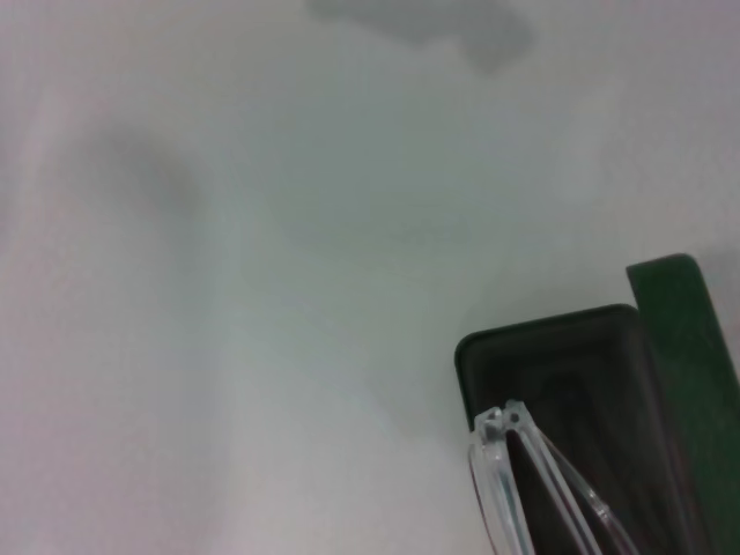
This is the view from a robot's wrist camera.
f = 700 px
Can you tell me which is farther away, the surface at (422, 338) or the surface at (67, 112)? The surface at (67, 112)
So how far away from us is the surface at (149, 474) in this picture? 26.0 cm
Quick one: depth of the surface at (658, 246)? 25.9 cm
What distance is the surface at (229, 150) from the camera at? 28.9 cm
